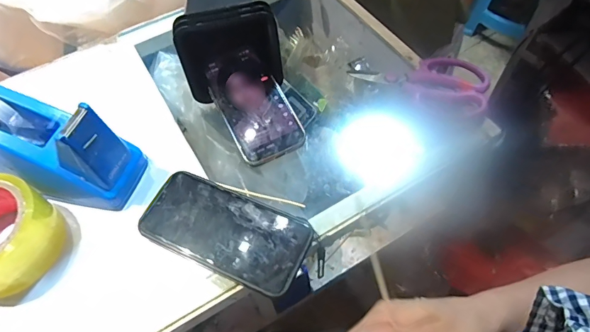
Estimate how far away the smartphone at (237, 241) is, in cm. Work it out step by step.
Edges: (154, 196), (300, 264)
Physical size across the view: about 15.4 cm
Apparent size = sqrt((300 - 154)^2 + (264 - 196)^2) = 161 px
Focal length: about 390 px
Distance from the camera = focal length * physical size / apparent size = 390 * 15.4 / 161 = 37.3 cm
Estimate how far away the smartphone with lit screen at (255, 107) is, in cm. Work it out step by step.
Edges: (227, 56), (279, 156)
Physical size across the view: about 12.8 cm
Apparent size = sqrt((279 - 227)^2 + (156 - 56)^2) = 113 px
Distance from the camera = focal length * physical size / apparent size = 390 * 12.8 / 113 = 44.2 cm
